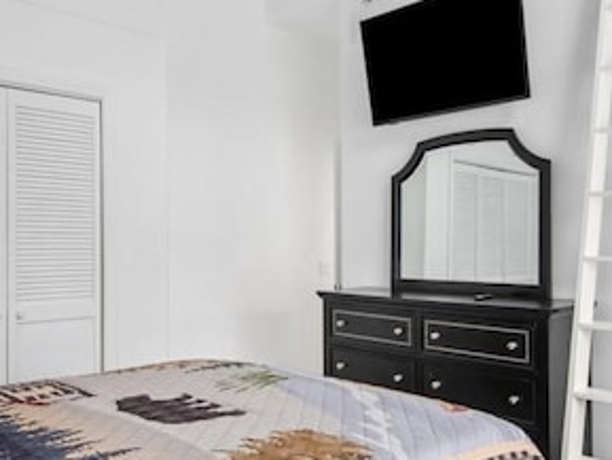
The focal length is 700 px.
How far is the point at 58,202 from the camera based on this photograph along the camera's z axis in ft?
12.3

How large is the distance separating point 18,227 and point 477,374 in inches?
91.1

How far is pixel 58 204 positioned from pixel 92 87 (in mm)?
642

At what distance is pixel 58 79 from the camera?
3.74 metres

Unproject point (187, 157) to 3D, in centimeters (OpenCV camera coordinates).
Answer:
(-69, -43, 435)

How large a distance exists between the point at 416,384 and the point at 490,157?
118cm

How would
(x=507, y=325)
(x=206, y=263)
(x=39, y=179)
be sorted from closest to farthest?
1. (x=507, y=325)
2. (x=39, y=179)
3. (x=206, y=263)

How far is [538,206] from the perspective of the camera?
3177mm

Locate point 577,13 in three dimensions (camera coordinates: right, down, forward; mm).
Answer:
(1258, -998, 3147)

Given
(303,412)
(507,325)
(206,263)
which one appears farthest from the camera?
(206,263)

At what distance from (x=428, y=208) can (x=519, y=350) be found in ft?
3.54

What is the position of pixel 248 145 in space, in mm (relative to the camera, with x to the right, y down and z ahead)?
(-352, -543, 4629)

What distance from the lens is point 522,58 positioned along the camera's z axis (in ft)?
10.4

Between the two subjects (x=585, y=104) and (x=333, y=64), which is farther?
(x=333, y=64)

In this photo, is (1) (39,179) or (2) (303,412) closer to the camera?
(2) (303,412)

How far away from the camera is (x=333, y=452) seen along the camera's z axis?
4.26 feet

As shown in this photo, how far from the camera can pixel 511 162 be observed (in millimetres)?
3322

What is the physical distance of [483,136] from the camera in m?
3.44

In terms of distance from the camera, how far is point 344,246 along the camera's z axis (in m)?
4.21

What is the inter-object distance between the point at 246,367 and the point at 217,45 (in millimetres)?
2792

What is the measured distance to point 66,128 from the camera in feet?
12.4

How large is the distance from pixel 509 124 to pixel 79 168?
7.29 ft

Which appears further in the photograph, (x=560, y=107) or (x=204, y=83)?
(x=204, y=83)
